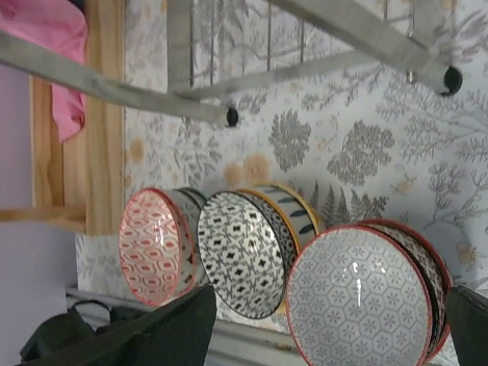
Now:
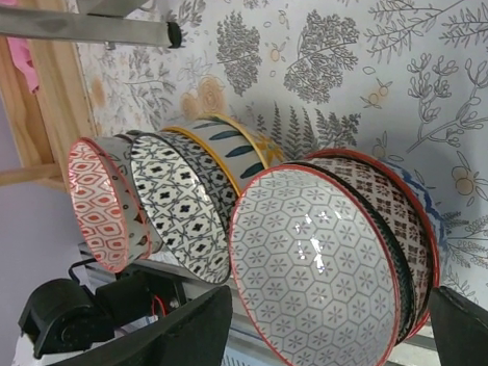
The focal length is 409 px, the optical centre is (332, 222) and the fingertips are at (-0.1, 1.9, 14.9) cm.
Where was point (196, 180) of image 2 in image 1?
[247, 233]
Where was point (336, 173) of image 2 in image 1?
[390, 234]
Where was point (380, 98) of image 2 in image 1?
[406, 187]
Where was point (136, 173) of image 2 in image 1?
[202, 221]
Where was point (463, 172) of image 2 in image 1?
[465, 246]
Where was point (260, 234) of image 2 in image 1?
[311, 277]
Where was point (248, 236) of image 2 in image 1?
[302, 278]
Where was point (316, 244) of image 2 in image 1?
[350, 291]
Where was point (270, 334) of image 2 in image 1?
[311, 357]
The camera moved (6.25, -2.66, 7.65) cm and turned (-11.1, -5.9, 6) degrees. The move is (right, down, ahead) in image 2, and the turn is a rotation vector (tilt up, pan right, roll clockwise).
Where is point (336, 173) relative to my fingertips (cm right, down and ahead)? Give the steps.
Same point in image 1: (390, 234)
Lens distortion: small
With the camera's turn undone = (390, 234) rotated by (11.1, 5.9, -6) degrees = (432, 145)
Shift in x = 432 − 336 = 96 px
Pixels from centre = 432 − 332 = 100 px
Depth = (focal length × move right − pixels from centre × move ahead) ÷ shift = (409 × 6.25 − 100 × 7.65) ÷ 96 = (2556.25 − 765) ÷ 96 = 1791.25 ÷ 96 = 18.7 cm
Right of the camera = (x − centre x) × depth ÷ focal length = (336 − 332) × 18.7 ÷ 409 = 0.2 cm
Down from the camera = (y − centre y) × depth ÷ focal length = (173 − 222) × 18.7 ÷ 409 = -2.2 cm
From the fingertips = (right, down, depth) − fingertips = (0.2, -2.2, 18.7) − (-0.1, 1.9, 14.9) = (0.3, -4.1, 3.8) cm
Between the fingers? no
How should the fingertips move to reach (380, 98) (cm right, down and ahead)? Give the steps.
Same point in image 1: (406, 187)
Lens distortion: small
With the camera's turn undone = (406, 187) rotated by (11.1, 5.9, -6) degrees = (446, 92)
Shift in x = 446 − 380 = 66 px
Pixels from centre = 446 − 332 = 114 px
Depth = (focal length × move right − pixels from centre × move ahead) ÷ shift = (409 × 6.25 − 114 × 7.65) ÷ 66 = (2556.25 − 872.1) ÷ 66 = 1684.15 ÷ 66 = 25.5 cm
Right of the camera = (x − centre x) × depth ÷ focal length = (380 − 332) × 25.5 ÷ 409 = 3.0 cm
Down from the camera = (y − centre y) × depth ÷ focal length = (98 − 222) × 25.5 ÷ 409 = -7.7 cm
From the fingertips = (right, down, depth) − fingertips = (3.0, -7.7, 25.5) − (-0.1, 1.9, 14.9) = (3.1, -9.6, 10.6) cm
Between the fingers? no
